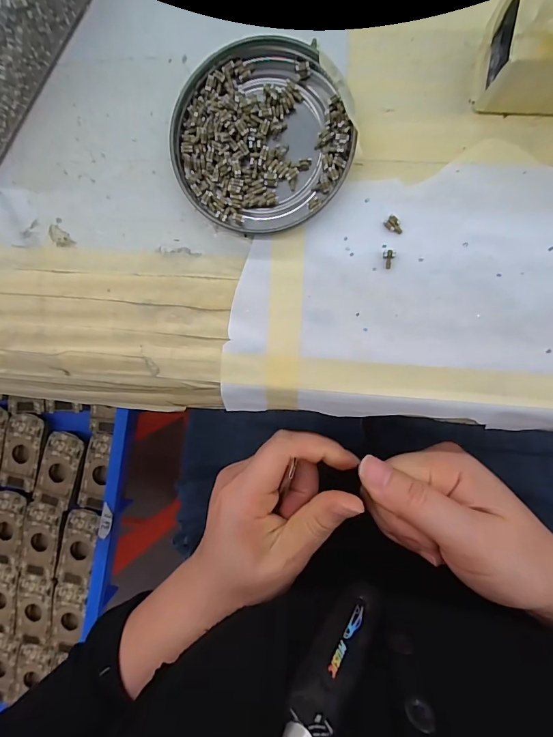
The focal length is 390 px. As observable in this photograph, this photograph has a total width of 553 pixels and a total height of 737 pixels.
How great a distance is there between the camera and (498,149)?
0.17 metres

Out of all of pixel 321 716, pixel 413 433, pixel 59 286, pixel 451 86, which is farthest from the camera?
pixel 413 433

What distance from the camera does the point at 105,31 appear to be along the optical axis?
0.18 meters

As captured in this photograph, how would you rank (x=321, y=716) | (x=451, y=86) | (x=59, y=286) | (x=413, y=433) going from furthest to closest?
(x=413, y=433)
(x=59, y=286)
(x=451, y=86)
(x=321, y=716)

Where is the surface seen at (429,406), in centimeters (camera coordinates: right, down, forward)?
(6.9, 1.7, 17.8)

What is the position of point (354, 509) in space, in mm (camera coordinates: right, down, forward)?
(37, 67, 187)

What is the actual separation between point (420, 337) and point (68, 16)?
21.7 centimetres

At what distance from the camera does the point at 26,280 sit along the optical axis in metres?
0.19

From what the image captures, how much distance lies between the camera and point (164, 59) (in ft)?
0.60

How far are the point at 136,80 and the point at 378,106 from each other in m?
0.11

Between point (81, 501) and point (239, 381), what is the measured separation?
42.5 centimetres

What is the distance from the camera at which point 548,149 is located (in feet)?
0.53

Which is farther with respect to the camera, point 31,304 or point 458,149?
point 31,304

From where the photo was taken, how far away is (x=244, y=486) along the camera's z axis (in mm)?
200

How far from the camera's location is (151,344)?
18.4 cm

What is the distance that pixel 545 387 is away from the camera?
0.17m

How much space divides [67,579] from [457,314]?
57.8cm

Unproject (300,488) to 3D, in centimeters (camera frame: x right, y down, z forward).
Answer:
(1.3, 6.8, 22.2)

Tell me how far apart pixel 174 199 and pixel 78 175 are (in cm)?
5.1

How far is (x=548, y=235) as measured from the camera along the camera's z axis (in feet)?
0.54

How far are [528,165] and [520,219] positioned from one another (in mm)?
22

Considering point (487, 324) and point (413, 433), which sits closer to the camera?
point (487, 324)
